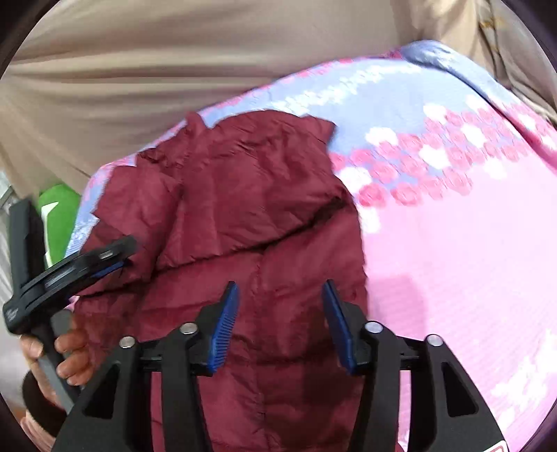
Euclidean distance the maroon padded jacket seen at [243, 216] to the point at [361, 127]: 18.6 centimeters
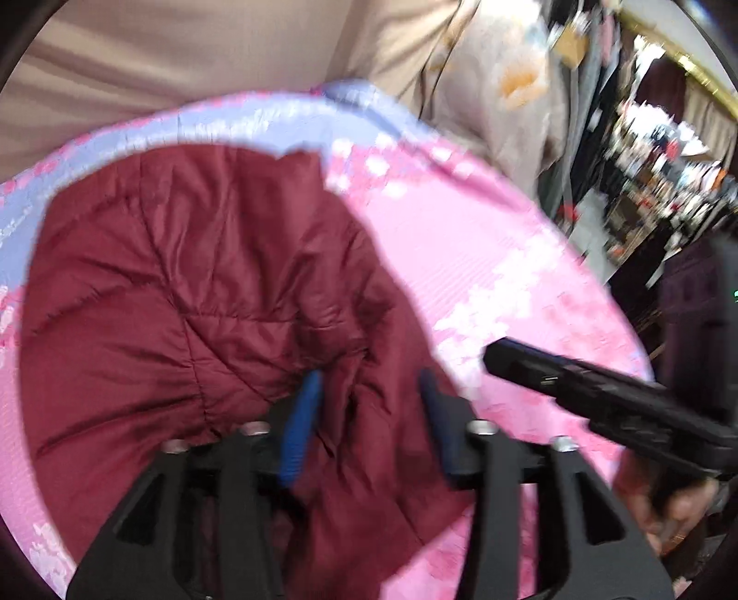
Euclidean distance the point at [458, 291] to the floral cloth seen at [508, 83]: 45.1 centimeters
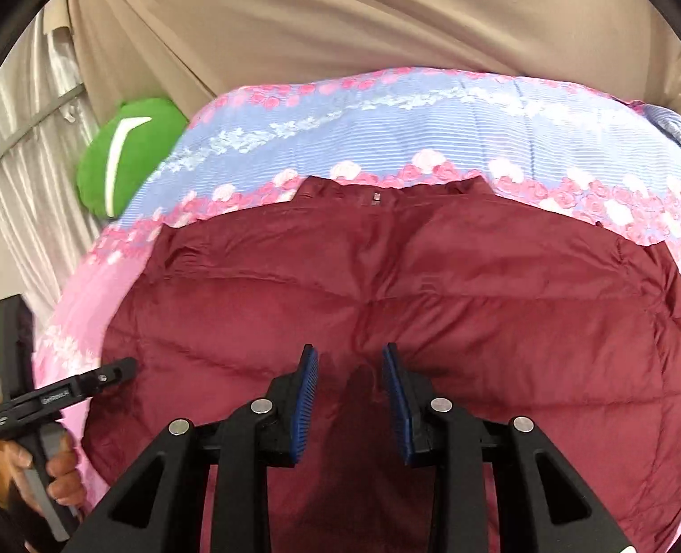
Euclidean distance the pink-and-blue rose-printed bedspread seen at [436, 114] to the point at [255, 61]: 38.4 centimeters
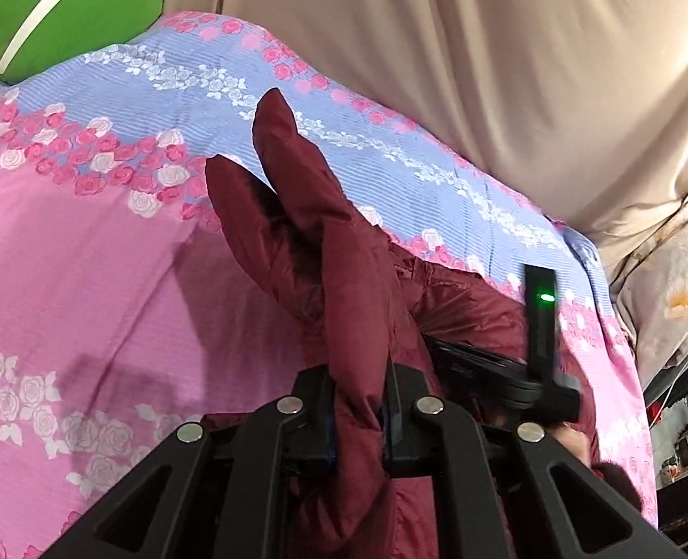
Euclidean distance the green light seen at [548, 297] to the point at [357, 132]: 41.1 centimeters
